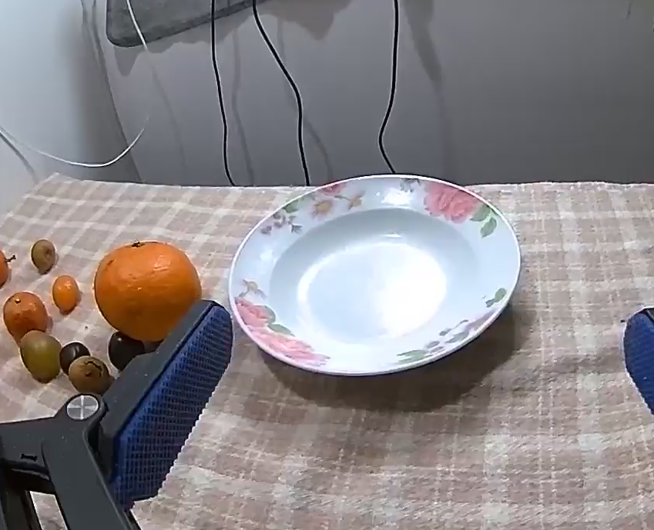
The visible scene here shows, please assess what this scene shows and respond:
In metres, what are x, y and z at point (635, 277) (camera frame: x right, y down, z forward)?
(0.198, 0.016, 0.264)

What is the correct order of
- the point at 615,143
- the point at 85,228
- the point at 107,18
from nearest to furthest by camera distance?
the point at 85,228 → the point at 615,143 → the point at 107,18

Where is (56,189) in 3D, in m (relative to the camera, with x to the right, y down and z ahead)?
(-0.331, -0.072, 0.503)

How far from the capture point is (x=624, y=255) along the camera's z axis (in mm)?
281

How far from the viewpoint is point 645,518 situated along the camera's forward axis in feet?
0.505

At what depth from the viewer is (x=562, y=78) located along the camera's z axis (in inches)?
17.62

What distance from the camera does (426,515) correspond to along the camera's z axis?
189 millimetres

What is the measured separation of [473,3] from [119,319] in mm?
442

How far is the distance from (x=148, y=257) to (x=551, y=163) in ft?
1.532

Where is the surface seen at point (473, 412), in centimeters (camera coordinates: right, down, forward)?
(7.0, 7.7, 22.6)

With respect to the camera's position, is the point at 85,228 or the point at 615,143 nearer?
the point at 85,228

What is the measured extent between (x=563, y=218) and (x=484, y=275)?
108 mm

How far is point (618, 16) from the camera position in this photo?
0.379 metres

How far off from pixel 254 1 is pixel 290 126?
6.65 inches

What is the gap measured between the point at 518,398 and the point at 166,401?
19.2cm

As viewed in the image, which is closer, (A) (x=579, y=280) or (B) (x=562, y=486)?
(B) (x=562, y=486)

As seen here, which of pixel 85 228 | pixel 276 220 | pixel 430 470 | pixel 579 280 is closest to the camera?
pixel 430 470

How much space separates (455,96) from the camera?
50.2 centimetres

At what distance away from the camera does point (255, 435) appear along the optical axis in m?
0.240

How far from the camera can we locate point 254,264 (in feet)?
1.011

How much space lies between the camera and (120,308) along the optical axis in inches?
10.58

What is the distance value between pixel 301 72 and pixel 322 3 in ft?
0.298

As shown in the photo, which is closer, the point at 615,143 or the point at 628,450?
the point at 628,450
